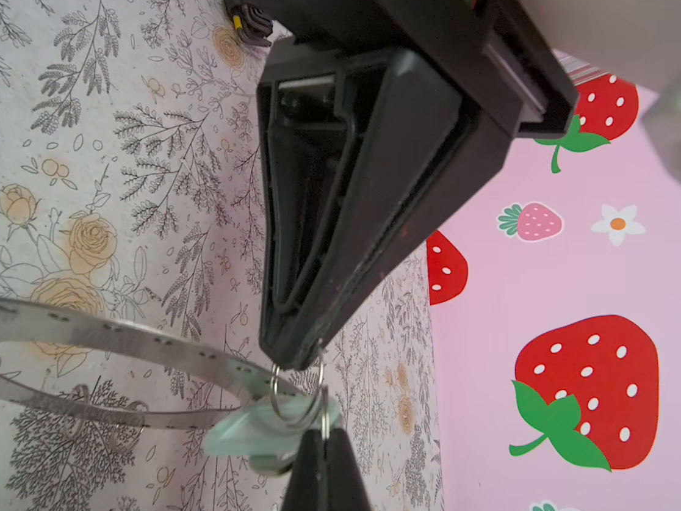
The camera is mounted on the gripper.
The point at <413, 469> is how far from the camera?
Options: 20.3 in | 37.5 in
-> 20.3 in
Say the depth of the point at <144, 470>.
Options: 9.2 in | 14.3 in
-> 9.2 in
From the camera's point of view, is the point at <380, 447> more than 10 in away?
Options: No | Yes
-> Yes
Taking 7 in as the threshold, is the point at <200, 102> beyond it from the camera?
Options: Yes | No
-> Yes
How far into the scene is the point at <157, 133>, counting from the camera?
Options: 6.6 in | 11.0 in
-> 11.0 in
